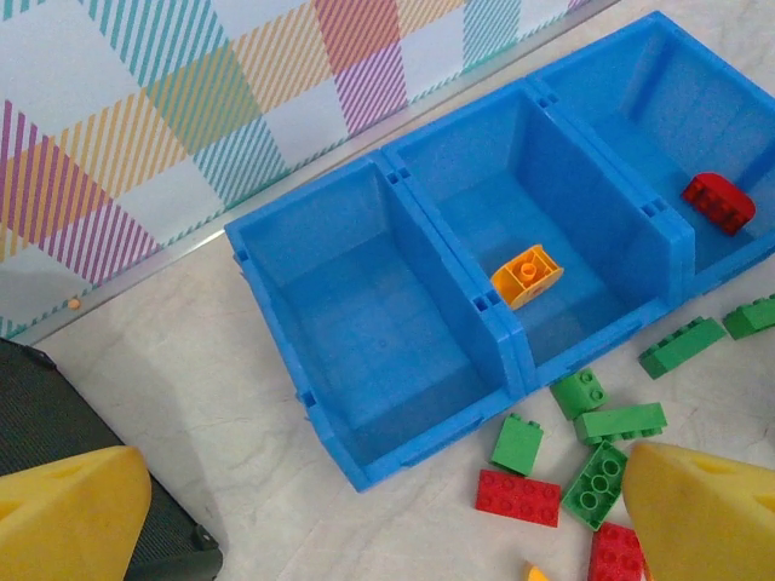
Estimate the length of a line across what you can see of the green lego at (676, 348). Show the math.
Actual size ≈ 7.1 cm
Edge pixels: (645, 368), (717, 323)
Size in pixels = √((717 - 645)² + (368 - 323)²) = 85 px
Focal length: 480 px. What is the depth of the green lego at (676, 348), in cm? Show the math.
Depth = focal length · actual size / size in pixels = 480 · 7.1 / 85 = 40.1 cm
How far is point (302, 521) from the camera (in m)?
0.407
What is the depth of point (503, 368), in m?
0.355
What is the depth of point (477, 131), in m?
0.451
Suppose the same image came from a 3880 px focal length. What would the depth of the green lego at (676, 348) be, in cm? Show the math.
Depth = focal length · actual size / size in pixels = 3880 · 7.1 / 85 = 324.1 cm
